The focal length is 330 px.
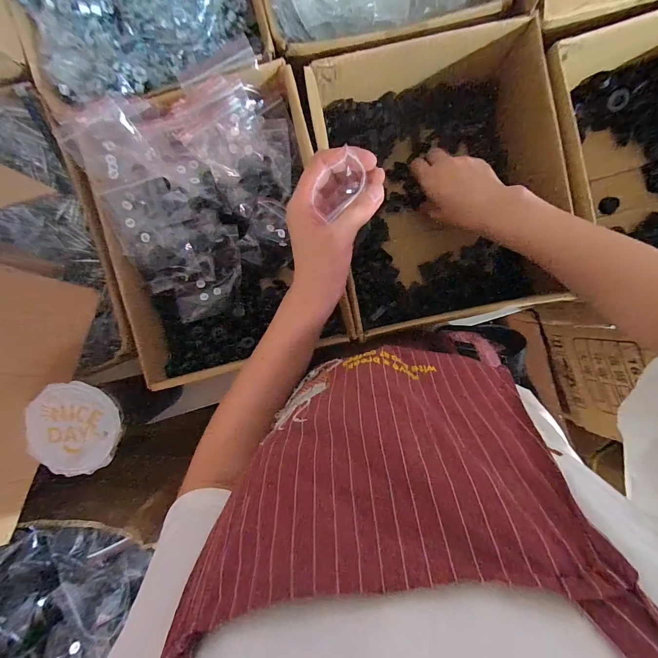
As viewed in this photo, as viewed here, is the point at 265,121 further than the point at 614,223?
No

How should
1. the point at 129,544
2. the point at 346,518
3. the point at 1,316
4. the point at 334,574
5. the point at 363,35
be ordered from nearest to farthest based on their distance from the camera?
the point at 334,574
the point at 346,518
the point at 1,316
the point at 363,35
the point at 129,544

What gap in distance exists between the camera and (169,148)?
0.38m

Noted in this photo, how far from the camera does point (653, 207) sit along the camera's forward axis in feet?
1.50

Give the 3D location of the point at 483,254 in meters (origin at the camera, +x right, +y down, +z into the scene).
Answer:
(0.216, -0.104, 0.459)

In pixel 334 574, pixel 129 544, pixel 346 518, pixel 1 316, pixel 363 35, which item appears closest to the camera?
pixel 334 574

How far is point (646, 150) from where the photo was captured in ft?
1.45

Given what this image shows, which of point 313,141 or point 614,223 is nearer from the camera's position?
point 313,141

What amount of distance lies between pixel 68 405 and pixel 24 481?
0.15 meters

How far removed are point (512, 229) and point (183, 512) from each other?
42.9cm

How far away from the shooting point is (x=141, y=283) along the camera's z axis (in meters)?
0.40

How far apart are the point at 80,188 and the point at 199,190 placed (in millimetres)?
129

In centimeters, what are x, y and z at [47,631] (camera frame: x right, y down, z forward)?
(-33.4, 35.9, 38.9)

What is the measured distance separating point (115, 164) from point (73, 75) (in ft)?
0.39

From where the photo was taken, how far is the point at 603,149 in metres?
0.45

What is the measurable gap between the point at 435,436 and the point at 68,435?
34.9cm

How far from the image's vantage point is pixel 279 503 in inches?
9.04

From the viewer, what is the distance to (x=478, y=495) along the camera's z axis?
17.2 centimetres

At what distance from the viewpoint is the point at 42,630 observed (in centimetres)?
38.9

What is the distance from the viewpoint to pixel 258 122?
0.39 m

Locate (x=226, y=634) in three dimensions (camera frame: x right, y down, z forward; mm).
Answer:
(-51, 152, 163)

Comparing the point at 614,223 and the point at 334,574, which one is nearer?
the point at 334,574

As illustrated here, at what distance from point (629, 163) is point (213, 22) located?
1.852 feet
